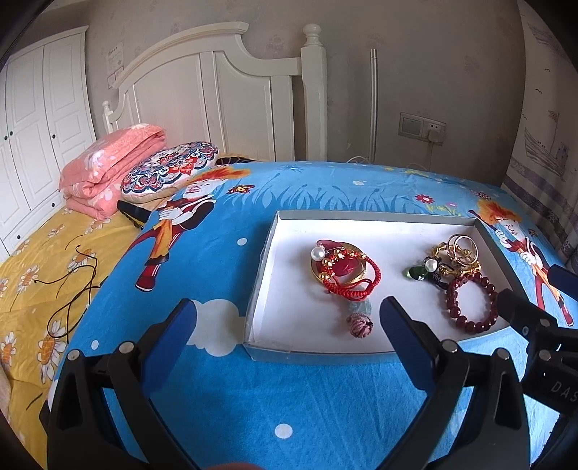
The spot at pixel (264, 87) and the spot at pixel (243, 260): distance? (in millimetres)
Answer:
Around 729 mm.
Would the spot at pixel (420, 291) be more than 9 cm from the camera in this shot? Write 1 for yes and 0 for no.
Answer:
1
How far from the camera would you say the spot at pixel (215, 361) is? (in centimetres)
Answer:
That's 16.1 cm.
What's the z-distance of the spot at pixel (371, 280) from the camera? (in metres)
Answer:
Looks like 0.216 m.
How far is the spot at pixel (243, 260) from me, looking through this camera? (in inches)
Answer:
Approximately 10.0 in.
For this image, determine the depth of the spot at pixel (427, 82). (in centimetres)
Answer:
Maybe 50.8 cm.
